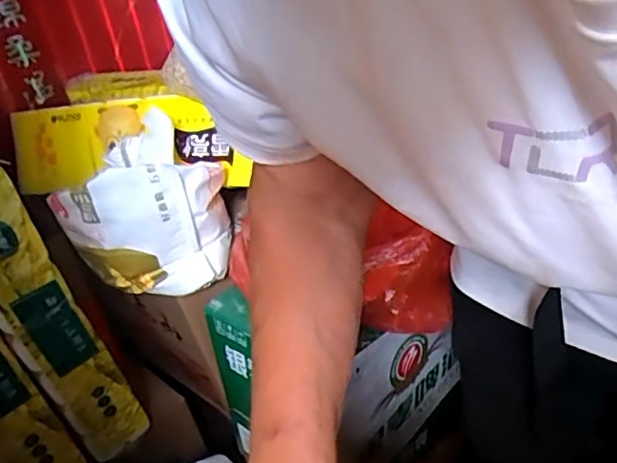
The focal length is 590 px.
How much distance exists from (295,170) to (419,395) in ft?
1.581

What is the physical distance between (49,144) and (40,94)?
4.57 inches

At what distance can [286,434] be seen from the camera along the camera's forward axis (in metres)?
0.288

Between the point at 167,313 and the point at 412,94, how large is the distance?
0.682 metres

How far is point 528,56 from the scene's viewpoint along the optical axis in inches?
7.96

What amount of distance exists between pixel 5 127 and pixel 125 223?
0.364 meters

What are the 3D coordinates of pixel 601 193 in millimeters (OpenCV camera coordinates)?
(119, -15, 230)

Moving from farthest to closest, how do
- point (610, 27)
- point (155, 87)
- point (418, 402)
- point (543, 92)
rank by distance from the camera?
point (155, 87) > point (418, 402) > point (543, 92) > point (610, 27)

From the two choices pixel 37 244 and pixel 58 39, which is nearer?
pixel 37 244

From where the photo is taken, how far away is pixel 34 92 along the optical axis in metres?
0.953

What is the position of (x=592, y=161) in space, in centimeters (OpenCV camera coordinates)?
(11.1, -2.7, 22.1)

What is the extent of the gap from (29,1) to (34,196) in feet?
0.923

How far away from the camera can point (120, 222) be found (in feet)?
2.280

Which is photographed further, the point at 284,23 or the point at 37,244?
the point at 37,244

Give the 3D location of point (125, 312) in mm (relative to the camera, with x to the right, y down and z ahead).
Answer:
(-303, 138, 1002)

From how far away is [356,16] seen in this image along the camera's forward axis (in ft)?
0.752

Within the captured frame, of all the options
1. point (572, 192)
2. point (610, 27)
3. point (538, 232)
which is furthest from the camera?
point (538, 232)

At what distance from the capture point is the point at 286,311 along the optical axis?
1.079 ft

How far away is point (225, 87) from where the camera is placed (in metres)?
0.284

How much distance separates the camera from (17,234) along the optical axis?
715mm

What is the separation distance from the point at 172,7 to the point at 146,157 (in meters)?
0.492

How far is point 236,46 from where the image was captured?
241mm
